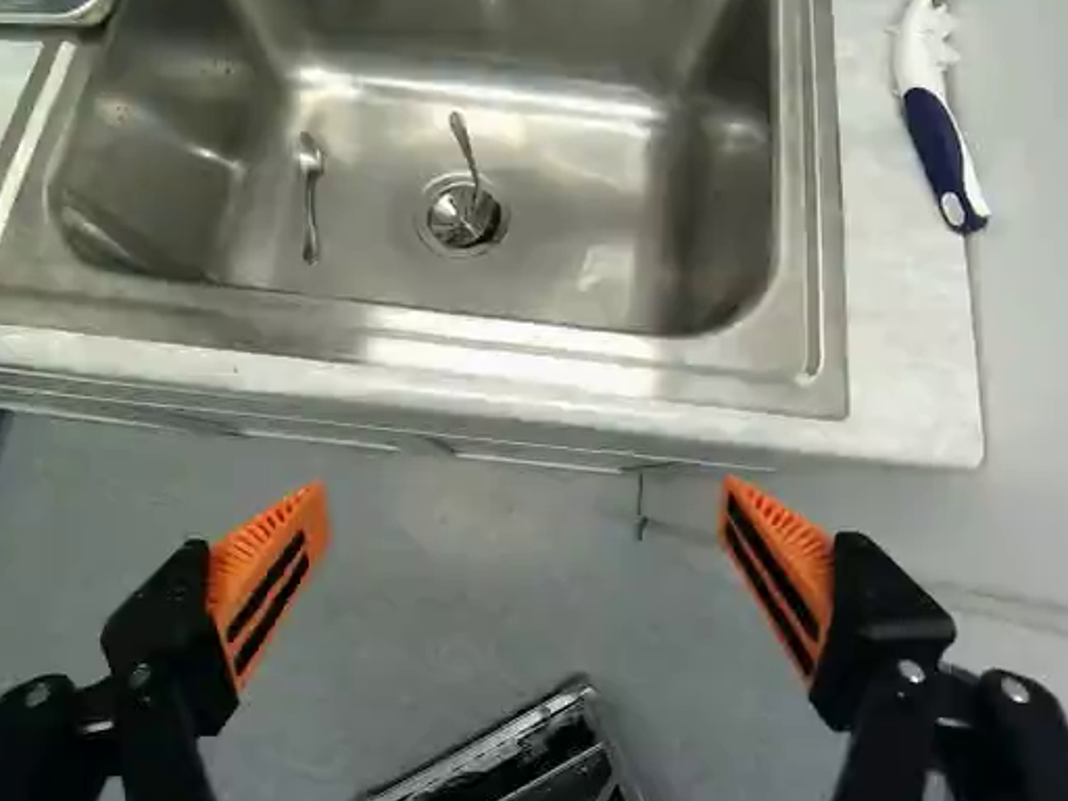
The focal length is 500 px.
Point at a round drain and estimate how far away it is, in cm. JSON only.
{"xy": [462, 222], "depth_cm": 58.5}
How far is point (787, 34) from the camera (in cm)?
39.7
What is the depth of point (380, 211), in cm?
58.4
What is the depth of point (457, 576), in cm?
108.8
